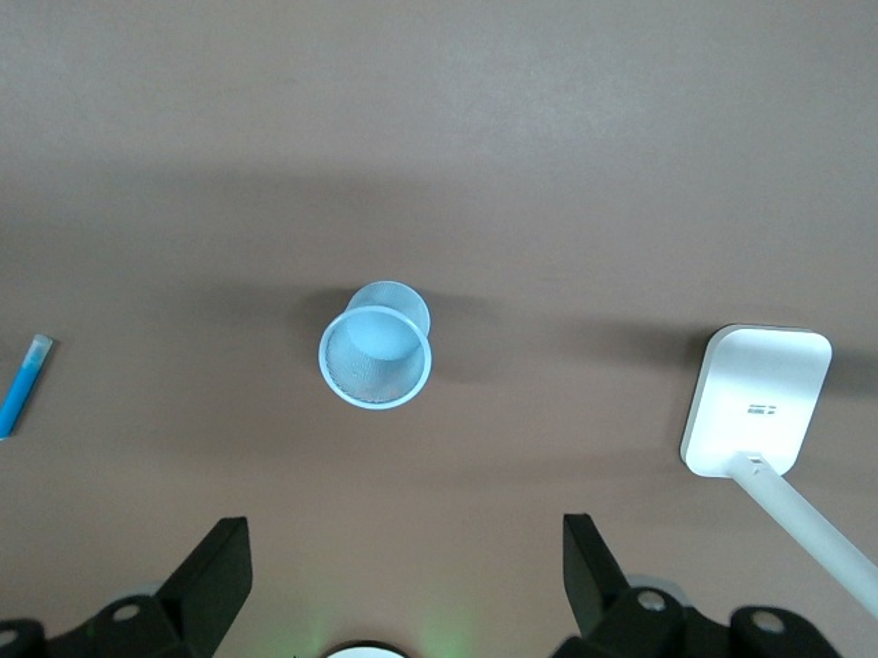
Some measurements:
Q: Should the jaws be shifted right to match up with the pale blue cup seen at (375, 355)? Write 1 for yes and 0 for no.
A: 0
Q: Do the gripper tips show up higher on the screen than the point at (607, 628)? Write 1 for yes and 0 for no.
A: 1
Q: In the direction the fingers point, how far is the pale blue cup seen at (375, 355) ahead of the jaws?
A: 35.7 cm
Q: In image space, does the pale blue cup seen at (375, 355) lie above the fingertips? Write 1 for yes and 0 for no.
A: 1
